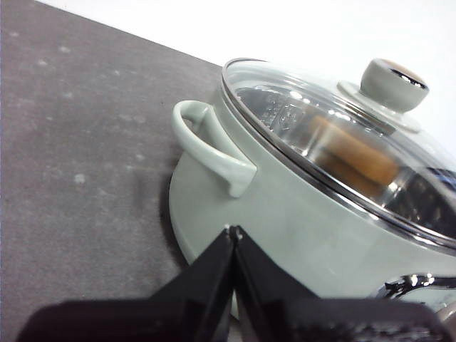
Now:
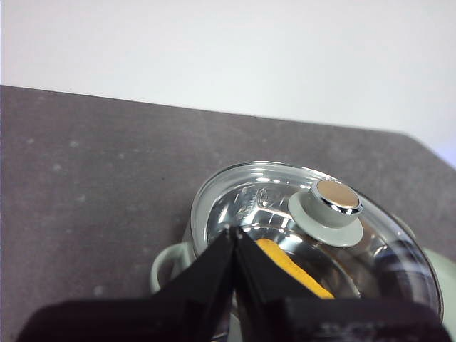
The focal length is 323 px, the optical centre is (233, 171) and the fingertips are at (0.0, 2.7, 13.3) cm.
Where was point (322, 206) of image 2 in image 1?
[389, 75]
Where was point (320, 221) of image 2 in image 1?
[378, 100]
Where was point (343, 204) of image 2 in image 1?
[412, 77]
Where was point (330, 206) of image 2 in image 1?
[400, 75]
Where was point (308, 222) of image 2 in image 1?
[364, 100]
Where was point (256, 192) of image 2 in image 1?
[280, 105]
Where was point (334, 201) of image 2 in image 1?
[403, 72]
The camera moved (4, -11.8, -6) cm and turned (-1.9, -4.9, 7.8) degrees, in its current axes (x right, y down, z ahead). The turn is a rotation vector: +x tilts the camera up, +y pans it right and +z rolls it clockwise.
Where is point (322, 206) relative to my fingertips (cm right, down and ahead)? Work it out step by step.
In image 1: (389, 75)
Lens distortion: small
Without the rotation = (389, 75) rotated by (1.9, 4.9, -7.8) degrees = (410, 35)
Shift in y = 35 − 206 = -171 px
Pixels from centre = 35 − 171 = -136 px
Depth = (focal length × move down − pixels from centre × move ahead) / shift = (323 × (-11.8) − (-136) × (-6)) / (-171) = (-3811.4 − 816) / (-171) = -4627.4 / (-171) = 27.1 cm
Right of the camera = (x − centre x) × depth / focal length = (322 − 233) × 27.1 / 323 = 7.5 cm
Down from the camera = (y − centre y) × depth / focal length = (206 − 171) × 27.1 / 323 = 2.9 cm
Offset = (right, down, depth) − fingertips = (7.5, 2.9, 27.1) − (0.0, 2.7, 13.3) = (7.5, 0.2, 13.8) cm
Between the fingers? no
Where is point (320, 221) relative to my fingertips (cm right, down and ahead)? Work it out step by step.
In image 1: (378, 100)
Lens distortion: small
Without the rotation = (378, 100) rotated by (1.9, 4.9, -7.8) degrees = (402, 63)
Shift in y = 63 − 221 = -158 px
Pixels from centre = 63 − 171 = -108 px
Depth = (focal length × move down − pixels from centre × move ahead) / shift = (323 × (-11.8) − (-108) × (-6)) / (-158) = (-3811.4 − 648) / (-158) = -4459.4 / (-158) = 28.2 cm
Right of the camera = (x − centre x) × depth / focal length = (320 − 233) × 28.2 / 323 = 7.6 cm
Down from the camera = (y − centre y) × depth / focal length = (221 − 171) × 28.2 / 323 = 4.4 cm
Offset = (right, down, depth) − fingertips = (7.6, 4.4, 28.2) − (0.0, 2.7, 13.3) = (7.6, 1.7, 14.9) cm
Between the fingers? no
